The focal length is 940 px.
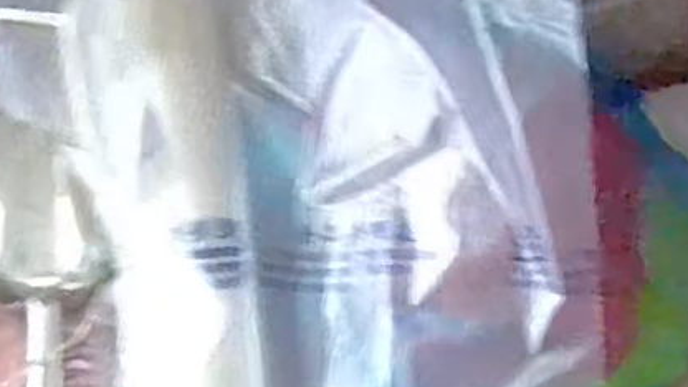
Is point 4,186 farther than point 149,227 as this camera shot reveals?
Yes

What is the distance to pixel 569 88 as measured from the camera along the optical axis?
435mm

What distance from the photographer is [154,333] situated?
471mm

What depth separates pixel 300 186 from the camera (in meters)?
0.496

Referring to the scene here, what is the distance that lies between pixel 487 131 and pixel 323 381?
0.147m

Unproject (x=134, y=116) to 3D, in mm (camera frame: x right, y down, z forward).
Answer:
(-104, -38, 468)

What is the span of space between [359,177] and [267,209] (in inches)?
2.08

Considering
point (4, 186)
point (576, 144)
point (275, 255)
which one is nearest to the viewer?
point (576, 144)

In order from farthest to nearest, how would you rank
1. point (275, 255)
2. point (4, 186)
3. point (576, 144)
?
point (4, 186) → point (275, 255) → point (576, 144)

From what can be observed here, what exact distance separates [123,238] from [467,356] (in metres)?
0.181

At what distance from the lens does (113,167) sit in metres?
0.469

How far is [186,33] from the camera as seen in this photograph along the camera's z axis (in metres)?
0.522

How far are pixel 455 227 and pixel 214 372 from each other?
0.463 feet

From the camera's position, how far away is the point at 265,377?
1.535 feet

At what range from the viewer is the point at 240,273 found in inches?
19.11

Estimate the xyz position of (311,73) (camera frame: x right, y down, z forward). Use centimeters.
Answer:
(-1.7, -6.4, 50.2)

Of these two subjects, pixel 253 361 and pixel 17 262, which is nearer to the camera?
pixel 253 361

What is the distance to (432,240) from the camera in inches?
18.40

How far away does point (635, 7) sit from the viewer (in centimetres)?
58.1

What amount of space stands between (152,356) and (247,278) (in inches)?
2.40

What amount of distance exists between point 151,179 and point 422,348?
0.523 ft

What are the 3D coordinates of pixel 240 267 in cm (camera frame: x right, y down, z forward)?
(-5.4, 3.8, 48.7)

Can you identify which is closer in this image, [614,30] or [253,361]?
[253,361]
